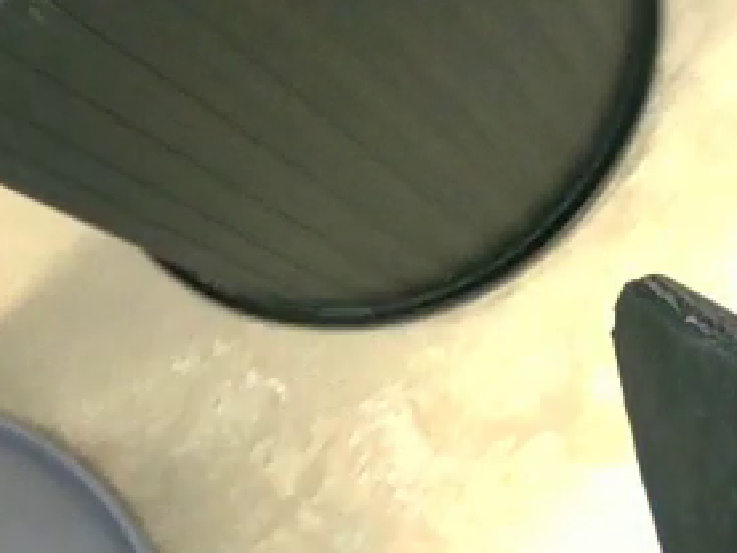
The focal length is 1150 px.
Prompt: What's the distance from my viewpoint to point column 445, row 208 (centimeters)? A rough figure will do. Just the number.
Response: 35

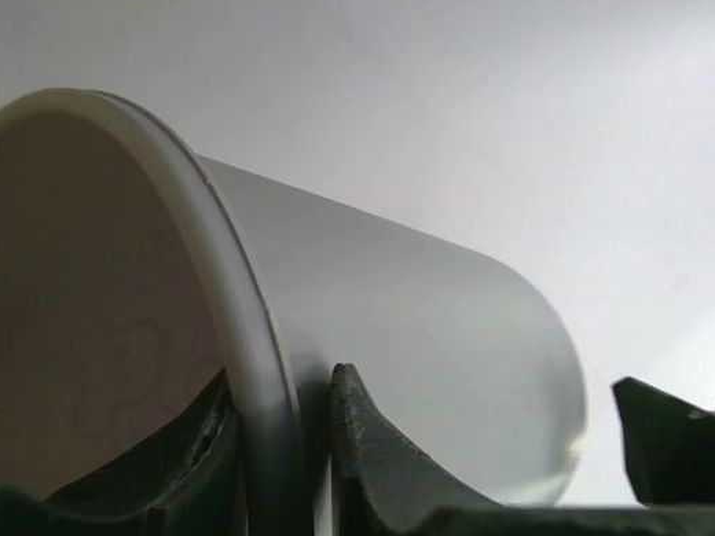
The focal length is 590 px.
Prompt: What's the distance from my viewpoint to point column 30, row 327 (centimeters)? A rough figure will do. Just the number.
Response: 21

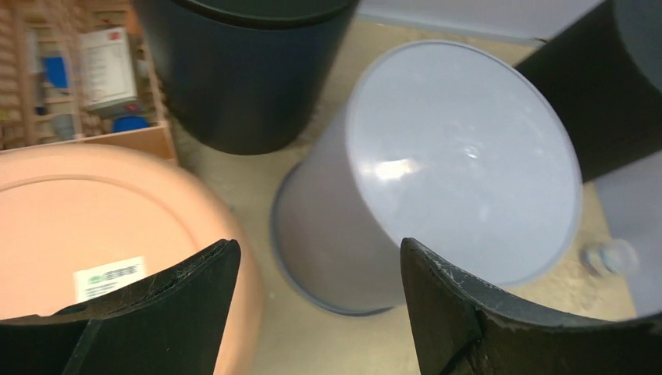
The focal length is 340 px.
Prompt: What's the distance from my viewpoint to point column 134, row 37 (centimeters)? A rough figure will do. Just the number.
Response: 45

